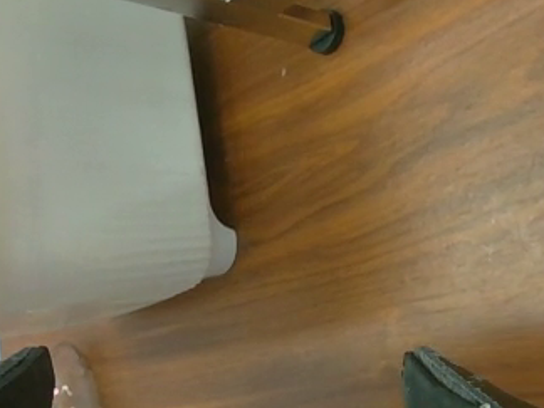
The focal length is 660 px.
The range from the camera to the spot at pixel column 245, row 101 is 0.431 m.
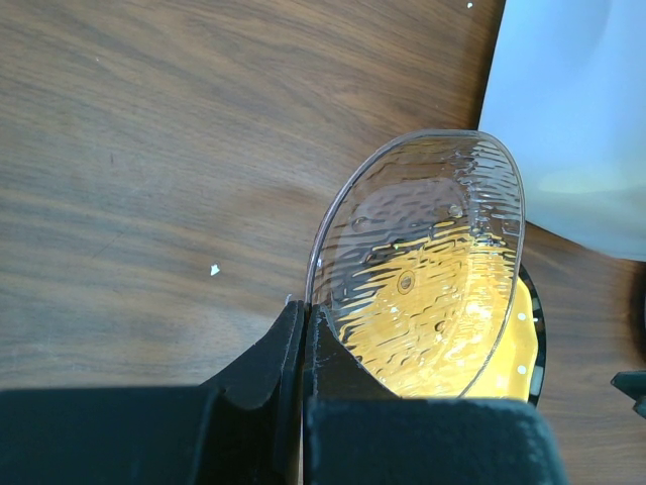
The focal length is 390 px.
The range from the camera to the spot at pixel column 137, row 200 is 0.245 m.
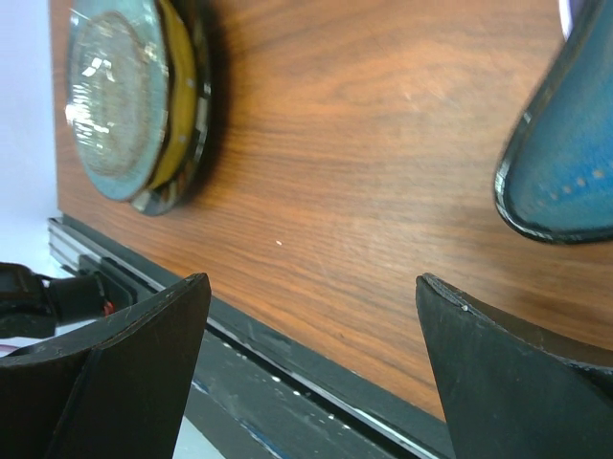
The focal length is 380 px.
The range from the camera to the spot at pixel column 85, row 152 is 0.383 m.
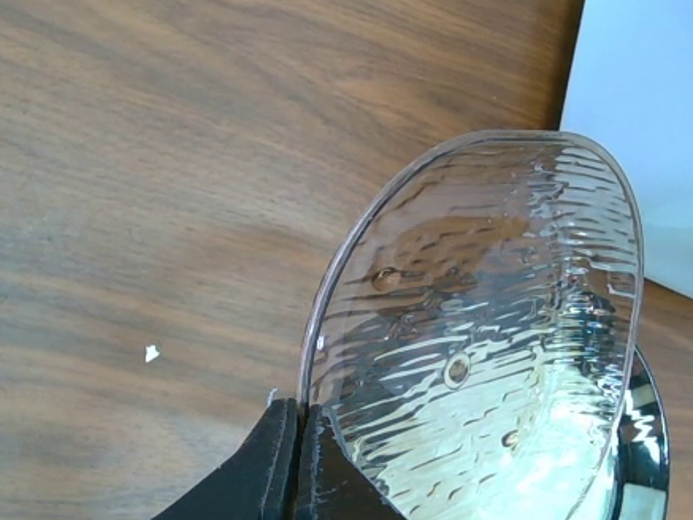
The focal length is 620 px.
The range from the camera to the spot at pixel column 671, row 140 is 0.258 m.
